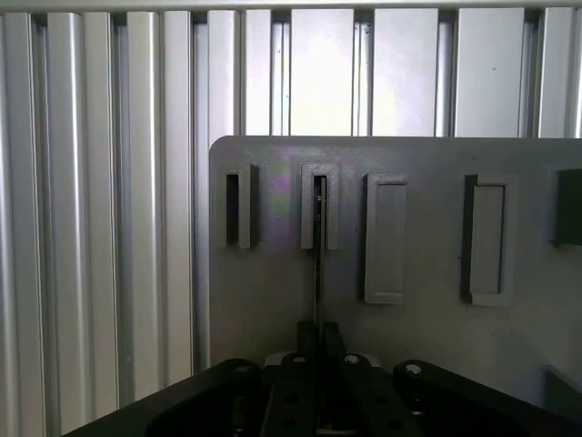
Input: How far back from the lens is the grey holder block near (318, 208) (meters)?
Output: 0.15 meters
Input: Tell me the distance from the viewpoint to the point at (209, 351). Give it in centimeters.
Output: 17 centimeters
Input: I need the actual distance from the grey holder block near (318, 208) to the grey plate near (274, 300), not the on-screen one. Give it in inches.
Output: 2 inches
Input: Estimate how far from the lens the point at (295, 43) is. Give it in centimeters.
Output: 17 centimeters
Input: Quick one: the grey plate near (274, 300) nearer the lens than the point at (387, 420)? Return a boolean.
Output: False
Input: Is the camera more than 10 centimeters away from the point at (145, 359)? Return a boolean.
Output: True
